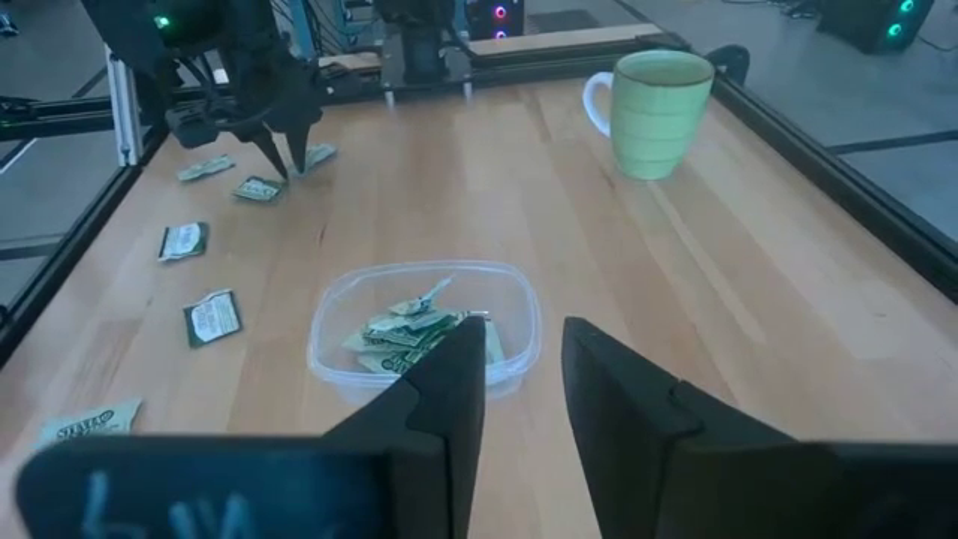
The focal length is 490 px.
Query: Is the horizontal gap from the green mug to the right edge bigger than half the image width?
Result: no
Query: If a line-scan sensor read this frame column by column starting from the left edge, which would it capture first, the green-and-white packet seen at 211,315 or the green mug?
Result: the green-and-white packet
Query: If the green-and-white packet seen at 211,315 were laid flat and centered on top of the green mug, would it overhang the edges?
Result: no
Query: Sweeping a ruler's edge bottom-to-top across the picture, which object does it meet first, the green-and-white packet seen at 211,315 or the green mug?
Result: the green-and-white packet
